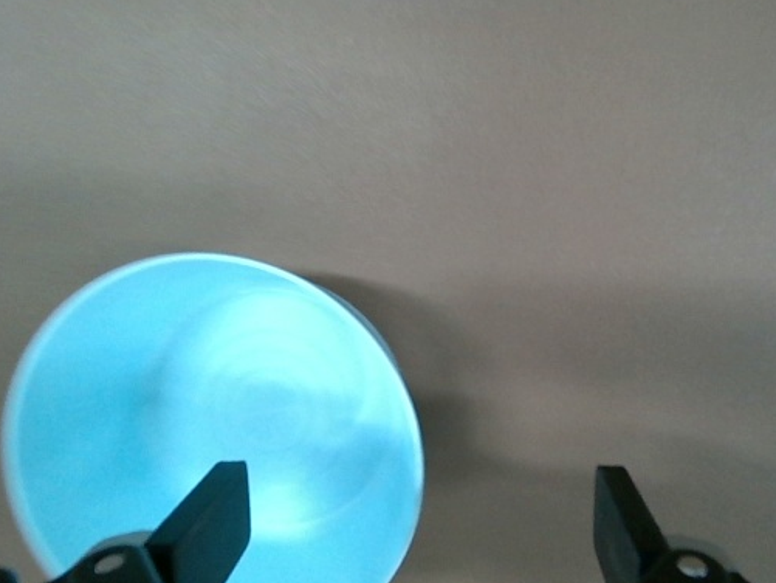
how far to strafe and how far to raise or lower to aim at the blue bowl at 189,360 Answer: Left: 3.3 inches, up: 0.8 inches
How far forward, along the gripper's axis, is the blue bowl at 189,360 from the tips of the jaws? Answer: 1.8 inches
